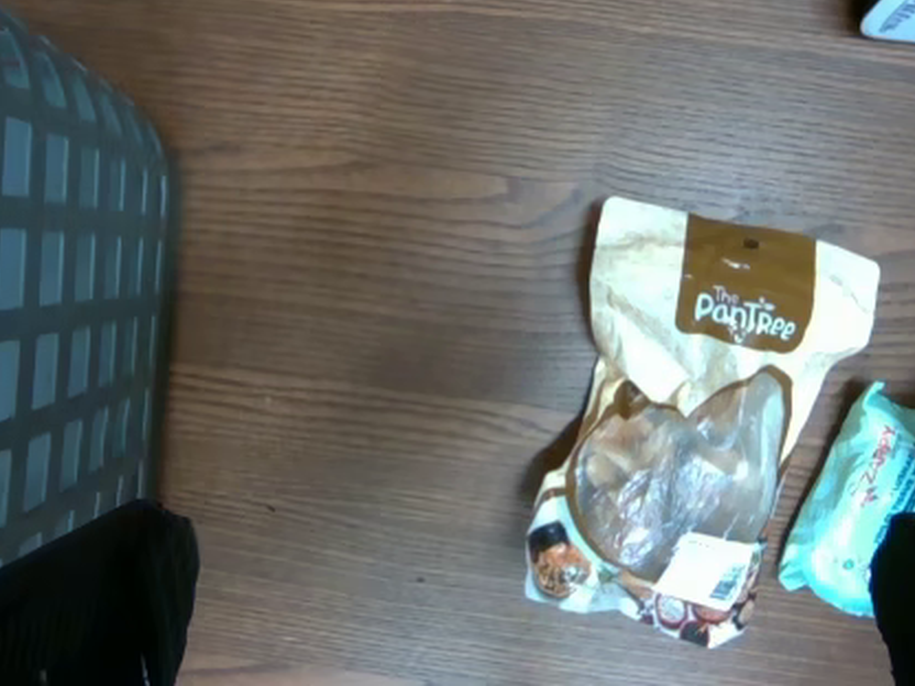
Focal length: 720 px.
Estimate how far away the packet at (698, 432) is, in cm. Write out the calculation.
Physical size ~ 21.2 cm
Edge pixels: (655, 625), (746, 226)
Apparent size = sqrt((746 - 655)**2 + (625 - 226)**2) = 409 px
Distance = focal length * physical size / apparent size = 720 * 21.2 / 409 = 37.3 cm
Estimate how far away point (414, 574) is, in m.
0.40
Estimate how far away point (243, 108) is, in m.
0.39
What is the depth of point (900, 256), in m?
0.40
